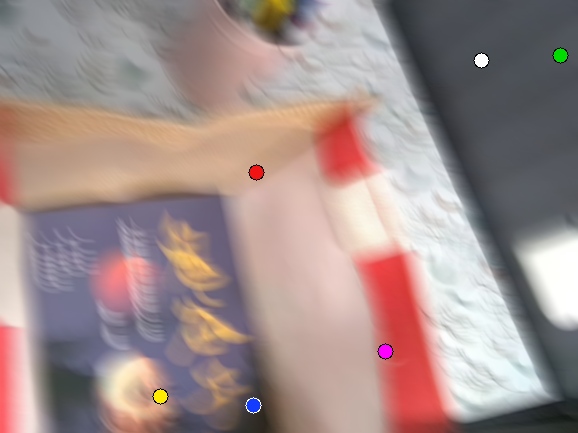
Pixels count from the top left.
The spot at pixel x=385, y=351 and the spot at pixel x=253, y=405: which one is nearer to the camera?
spot at pixel x=385, y=351
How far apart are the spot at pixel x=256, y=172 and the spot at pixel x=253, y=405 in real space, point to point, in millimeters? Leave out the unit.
136
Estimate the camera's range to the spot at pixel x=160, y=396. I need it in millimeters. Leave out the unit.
294
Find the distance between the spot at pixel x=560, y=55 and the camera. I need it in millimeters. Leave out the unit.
578
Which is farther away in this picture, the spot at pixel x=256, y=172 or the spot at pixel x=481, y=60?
spot at pixel x=481, y=60
